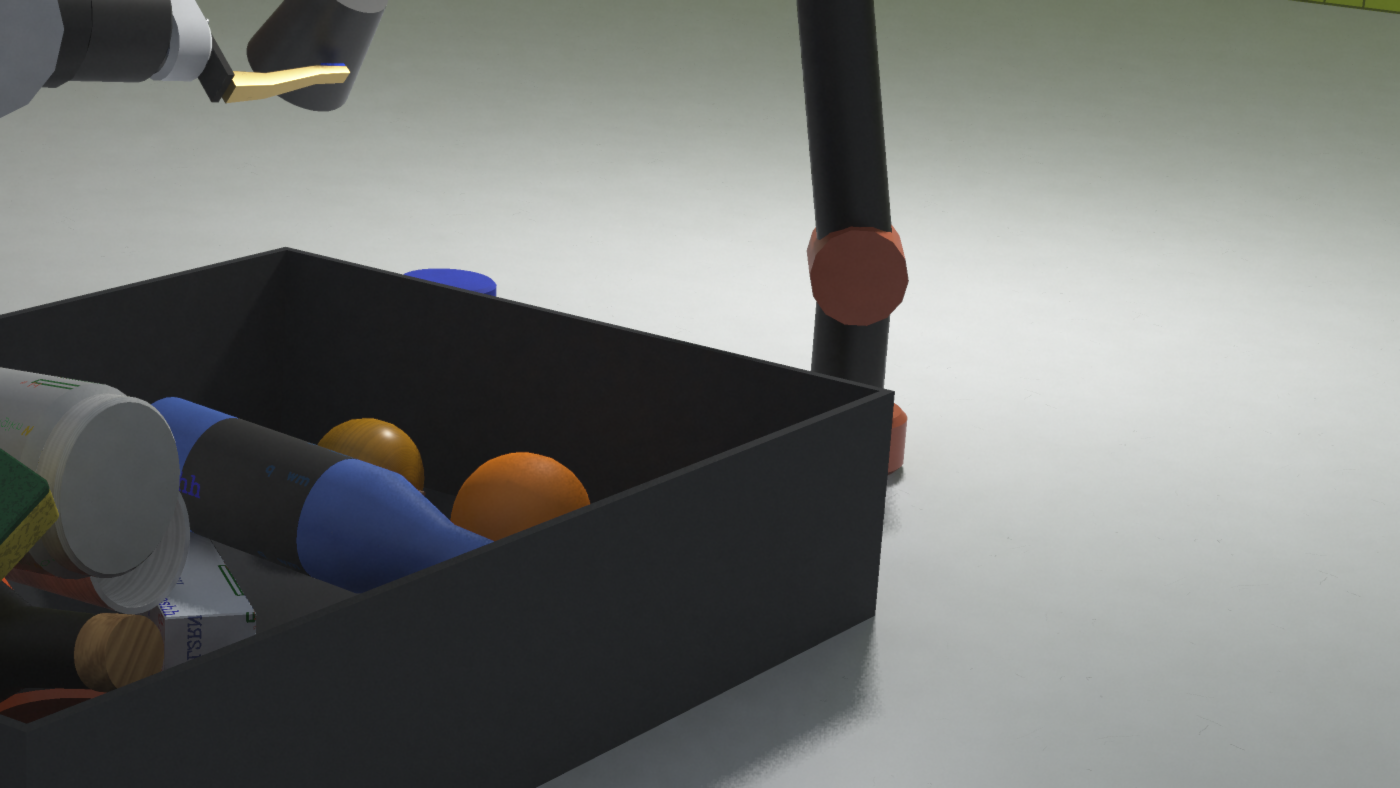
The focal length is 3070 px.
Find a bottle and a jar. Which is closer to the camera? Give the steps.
Bottle: at (305, 503), depth ~ 143.4 cm
Jar: at (91, 471), depth ~ 126.9 cm
Comparison: 126.9 < 143.4
Answer: jar
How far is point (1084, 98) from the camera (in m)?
3.063
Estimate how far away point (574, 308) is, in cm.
213.0
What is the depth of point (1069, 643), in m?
1.552
